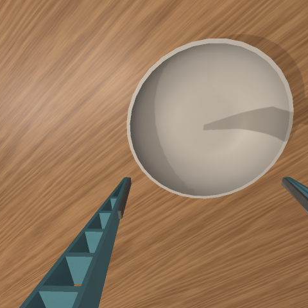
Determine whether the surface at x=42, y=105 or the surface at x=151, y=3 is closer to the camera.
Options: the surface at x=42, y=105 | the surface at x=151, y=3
the surface at x=151, y=3
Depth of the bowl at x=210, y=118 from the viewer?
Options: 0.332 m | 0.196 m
0.196 m
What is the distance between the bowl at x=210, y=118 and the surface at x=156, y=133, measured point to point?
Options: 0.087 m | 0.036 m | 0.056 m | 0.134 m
0.056 m
